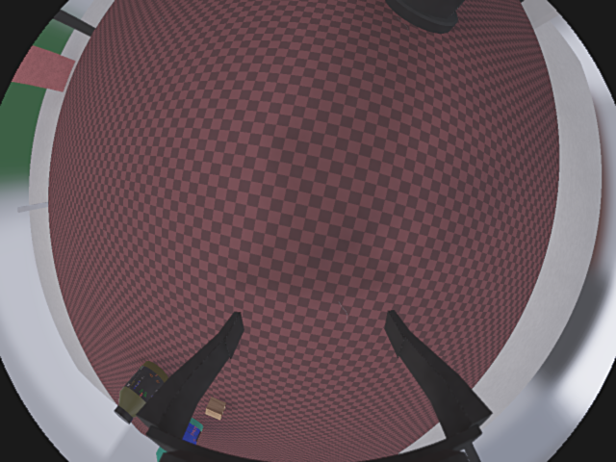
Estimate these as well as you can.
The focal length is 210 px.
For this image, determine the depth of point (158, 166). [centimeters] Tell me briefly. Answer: 16.4 centimetres or so.
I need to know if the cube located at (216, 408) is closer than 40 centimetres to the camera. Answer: Yes
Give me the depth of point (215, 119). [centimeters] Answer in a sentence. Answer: Its depth is about 15.5 centimetres.
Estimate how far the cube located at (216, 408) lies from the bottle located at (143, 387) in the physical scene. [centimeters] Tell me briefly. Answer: Roughly 11.7 centimetres in a straight line.
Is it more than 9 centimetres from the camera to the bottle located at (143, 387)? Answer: Yes
